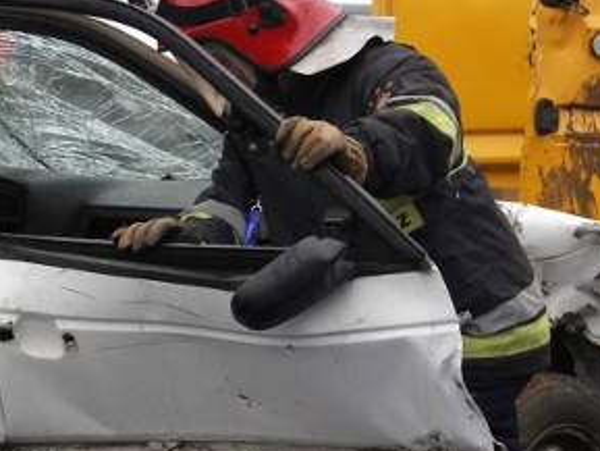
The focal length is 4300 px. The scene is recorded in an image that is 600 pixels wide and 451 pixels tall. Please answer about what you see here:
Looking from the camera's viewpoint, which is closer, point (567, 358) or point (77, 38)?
point (77, 38)

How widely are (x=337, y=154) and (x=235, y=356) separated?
42 centimetres

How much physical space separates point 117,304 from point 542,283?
7.89 feet

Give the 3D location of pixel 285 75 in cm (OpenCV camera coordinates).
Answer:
(-3, -30, 862)

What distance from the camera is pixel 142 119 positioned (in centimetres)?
916

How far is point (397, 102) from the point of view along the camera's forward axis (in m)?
8.41

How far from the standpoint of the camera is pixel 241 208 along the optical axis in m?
8.77

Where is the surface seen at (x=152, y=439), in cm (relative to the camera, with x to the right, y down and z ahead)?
(-27, 40, 802)

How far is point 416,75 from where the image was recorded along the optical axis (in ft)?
28.1

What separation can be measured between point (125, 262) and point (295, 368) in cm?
37

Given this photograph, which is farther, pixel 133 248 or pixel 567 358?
pixel 567 358

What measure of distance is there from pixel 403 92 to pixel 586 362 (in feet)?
6.57

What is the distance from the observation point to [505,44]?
11.9m

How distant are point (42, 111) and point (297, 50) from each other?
63 centimetres

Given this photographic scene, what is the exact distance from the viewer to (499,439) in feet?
29.5

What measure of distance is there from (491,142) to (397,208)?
331cm

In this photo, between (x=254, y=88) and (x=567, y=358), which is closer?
(x=254, y=88)

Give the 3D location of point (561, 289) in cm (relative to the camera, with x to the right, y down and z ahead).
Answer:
(62, 15, 1012)

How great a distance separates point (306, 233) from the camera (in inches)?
328

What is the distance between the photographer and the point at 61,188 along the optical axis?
8.82 metres

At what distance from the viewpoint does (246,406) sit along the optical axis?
7.98 meters
